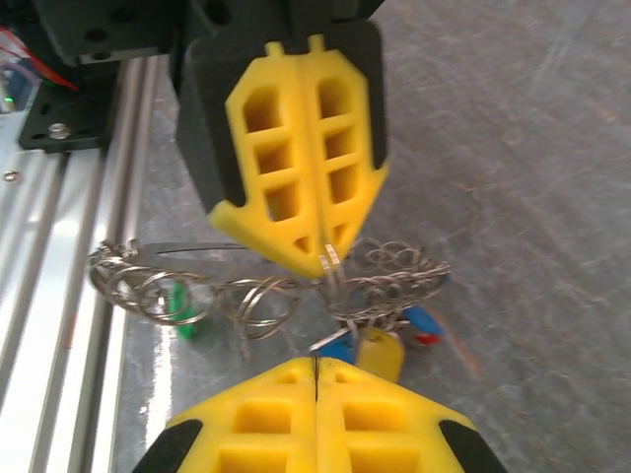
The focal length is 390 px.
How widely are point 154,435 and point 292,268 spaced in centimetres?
14.4

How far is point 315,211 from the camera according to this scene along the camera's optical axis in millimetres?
108

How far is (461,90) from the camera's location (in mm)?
354

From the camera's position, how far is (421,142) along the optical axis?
0.315 meters

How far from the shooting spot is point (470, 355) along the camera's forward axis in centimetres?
21.6

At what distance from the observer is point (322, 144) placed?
104 mm

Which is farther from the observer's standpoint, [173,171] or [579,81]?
[579,81]

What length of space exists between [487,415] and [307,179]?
0.561 ft

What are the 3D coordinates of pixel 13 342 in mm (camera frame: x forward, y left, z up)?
(223, 179, -64)

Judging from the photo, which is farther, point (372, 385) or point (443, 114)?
point (443, 114)

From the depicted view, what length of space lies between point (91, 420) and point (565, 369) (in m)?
0.257

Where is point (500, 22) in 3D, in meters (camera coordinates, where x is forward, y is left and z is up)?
(0.424, -0.201, 0.235)

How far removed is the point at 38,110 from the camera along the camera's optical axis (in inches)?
12.75

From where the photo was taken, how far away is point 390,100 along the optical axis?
346mm

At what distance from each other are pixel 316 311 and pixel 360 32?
16.5 cm

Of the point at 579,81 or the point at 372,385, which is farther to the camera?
the point at 579,81

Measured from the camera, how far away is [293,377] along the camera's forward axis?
0.081 metres
